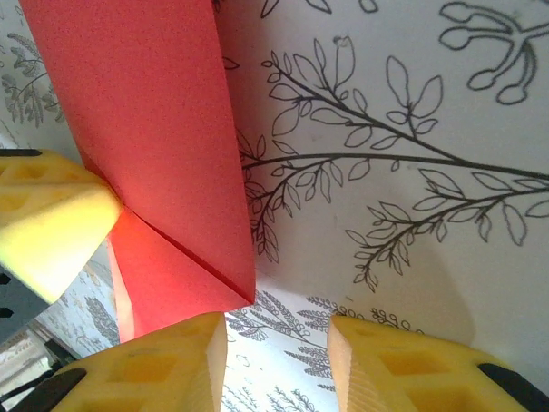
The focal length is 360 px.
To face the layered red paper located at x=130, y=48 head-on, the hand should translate 1.5in left and 2.7in up.
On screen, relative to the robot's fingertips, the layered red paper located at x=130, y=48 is higher.
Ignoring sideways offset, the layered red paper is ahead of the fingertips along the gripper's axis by 1.0in.
